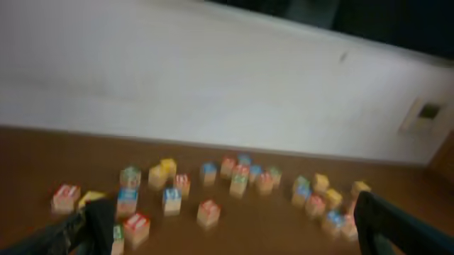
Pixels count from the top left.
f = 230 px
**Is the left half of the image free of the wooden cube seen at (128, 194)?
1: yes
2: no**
2

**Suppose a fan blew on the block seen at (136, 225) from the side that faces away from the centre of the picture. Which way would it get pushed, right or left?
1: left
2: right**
2

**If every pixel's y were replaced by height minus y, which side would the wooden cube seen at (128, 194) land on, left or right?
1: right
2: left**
2

